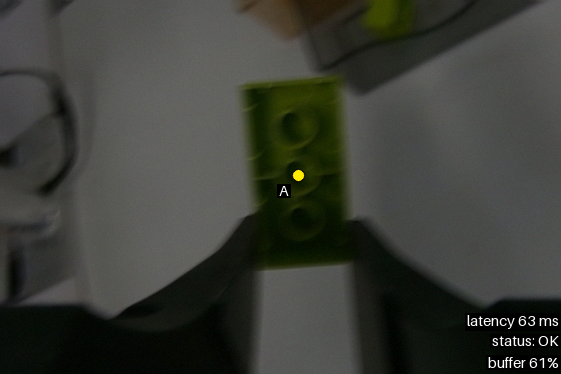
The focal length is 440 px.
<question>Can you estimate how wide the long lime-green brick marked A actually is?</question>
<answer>3.2 centimeters</answer>
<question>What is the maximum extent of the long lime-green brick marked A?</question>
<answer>6.3 centimeters</answer>
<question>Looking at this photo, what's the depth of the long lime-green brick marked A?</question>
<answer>14.8 centimeters</answer>
